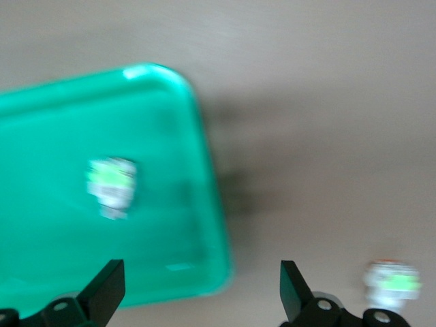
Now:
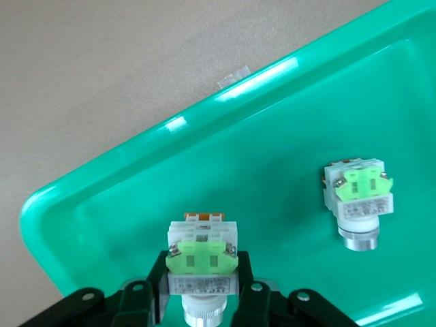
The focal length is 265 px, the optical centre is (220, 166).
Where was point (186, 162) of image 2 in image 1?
[1, 129]
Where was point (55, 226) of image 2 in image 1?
out of view
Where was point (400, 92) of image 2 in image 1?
[153, 122]
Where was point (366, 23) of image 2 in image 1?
[109, 74]
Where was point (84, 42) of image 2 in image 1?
out of view
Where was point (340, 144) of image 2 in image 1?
[111, 145]
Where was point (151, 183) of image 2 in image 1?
out of view
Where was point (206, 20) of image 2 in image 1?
[21, 34]
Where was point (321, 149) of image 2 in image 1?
[98, 145]
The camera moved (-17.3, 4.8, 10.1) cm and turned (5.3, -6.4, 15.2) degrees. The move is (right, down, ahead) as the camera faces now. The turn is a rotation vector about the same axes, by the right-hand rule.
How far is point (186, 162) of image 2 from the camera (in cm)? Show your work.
In image 1: (1, 129)
Lens distortion: small
With the camera's turn undone = (1, 129) rotated by (-5.3, 6.4, -15.2) degrees = (48, 206)
Parallax in x = 48 - 186 = -138 px
Pixels from centre = 48 - 220 = -172 px
Depth = (focal length * move right - pixels from centre * move ahead) / parallax = (265 * (-17.3) - (-172) * 10.1) / (-138) = (-4584.5 - (-1737.2)) / (-138) = -2847.3 / (-138) = 20.6 cm
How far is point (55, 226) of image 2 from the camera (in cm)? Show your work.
In image 1: out of view, so can't triangulate
Depth by eye: about 19.5 cm
